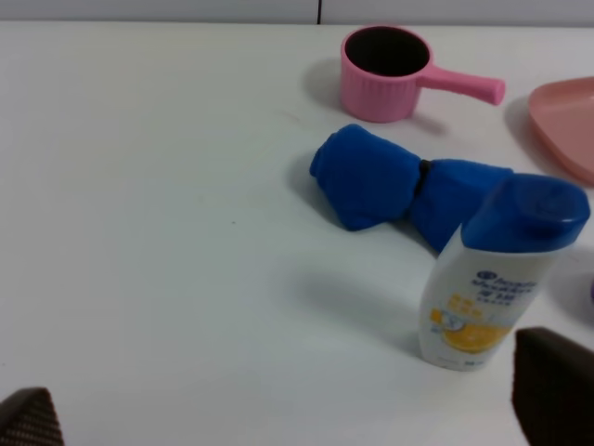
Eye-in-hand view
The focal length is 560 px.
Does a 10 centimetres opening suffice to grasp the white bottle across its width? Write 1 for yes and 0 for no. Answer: 1
